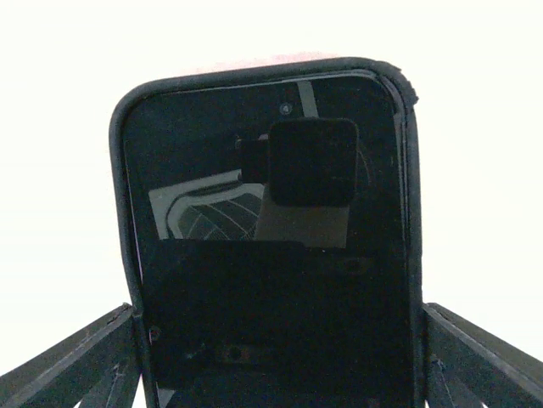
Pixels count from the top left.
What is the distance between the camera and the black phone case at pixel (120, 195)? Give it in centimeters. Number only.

9.5

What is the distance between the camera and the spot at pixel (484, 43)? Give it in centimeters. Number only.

8.7

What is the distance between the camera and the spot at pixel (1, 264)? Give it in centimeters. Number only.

10.1

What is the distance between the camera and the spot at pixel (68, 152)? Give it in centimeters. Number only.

9.6

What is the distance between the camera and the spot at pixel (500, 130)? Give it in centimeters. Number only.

8.9

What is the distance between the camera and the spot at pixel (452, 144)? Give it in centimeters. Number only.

9.0

